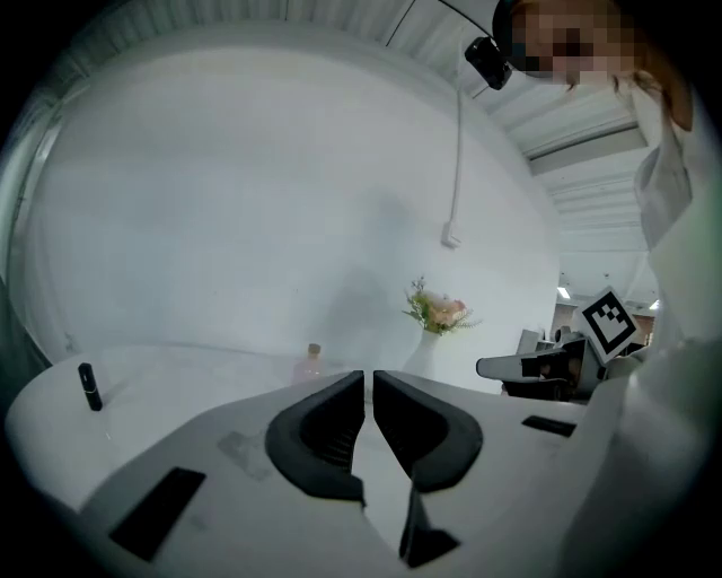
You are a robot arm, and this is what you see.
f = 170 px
Of the surface at column 429, row 342 and the surface at column 459, row 360, is the latter farther from the camera? Yes
Depth to the surface at column 364, row 304, please. Measure in centimeters. Just the number. 56.8
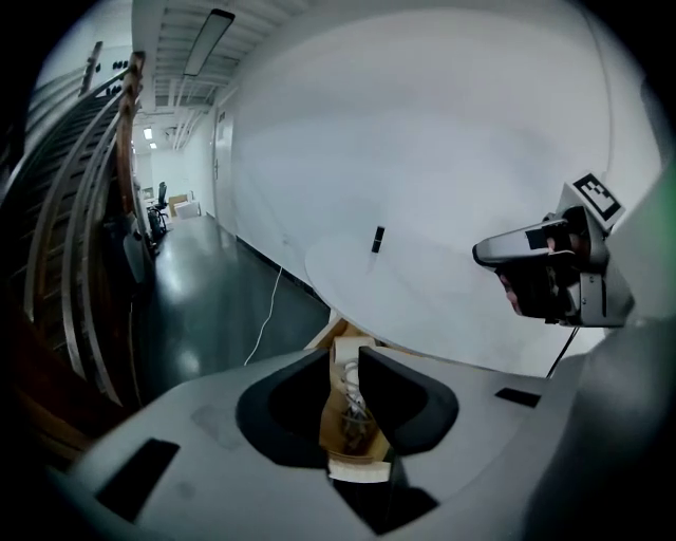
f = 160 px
Of the surface at column 419, row 249 and the surface at column 327, row 168, is the latter farther from the camera? Yes
Depth to the surface at column 407, row 147, please. Measure in centimeters. Just the number. 57.5
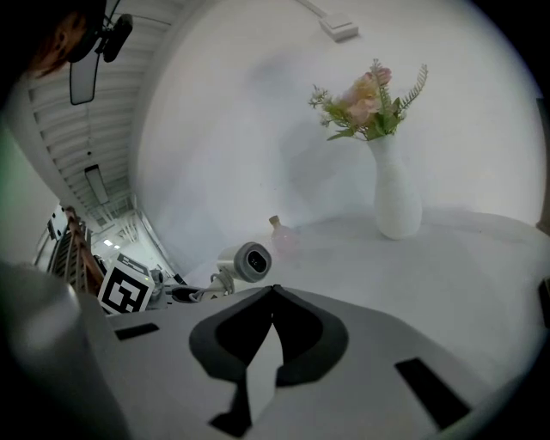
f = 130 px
Of the surface at column 181, row 233 and the surface at column 227, row 181, is the latter farther from the camera? No
Depth to the surface at column 250, row 125, please. Measure in centimeters. Just the number. 40.8
